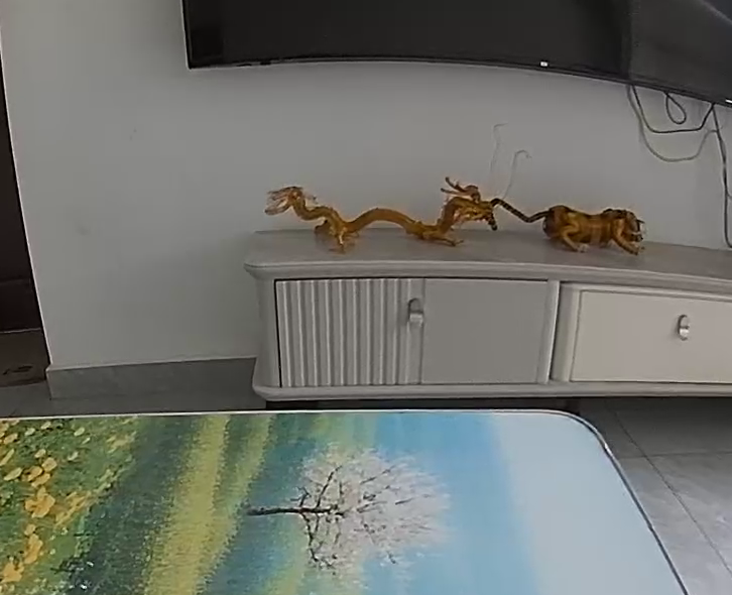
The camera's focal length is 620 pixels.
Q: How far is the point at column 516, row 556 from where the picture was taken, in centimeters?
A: Somewhere near 32.0 cm.
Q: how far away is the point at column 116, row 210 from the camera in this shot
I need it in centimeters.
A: 141.5 cm from the camera.
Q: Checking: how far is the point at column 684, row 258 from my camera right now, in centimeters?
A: That's 141.4 cm.
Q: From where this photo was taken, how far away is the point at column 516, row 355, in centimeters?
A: I'd say 129.4 cm.
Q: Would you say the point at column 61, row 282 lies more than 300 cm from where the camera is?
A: No
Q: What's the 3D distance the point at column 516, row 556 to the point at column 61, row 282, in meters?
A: roughly 1.451 m
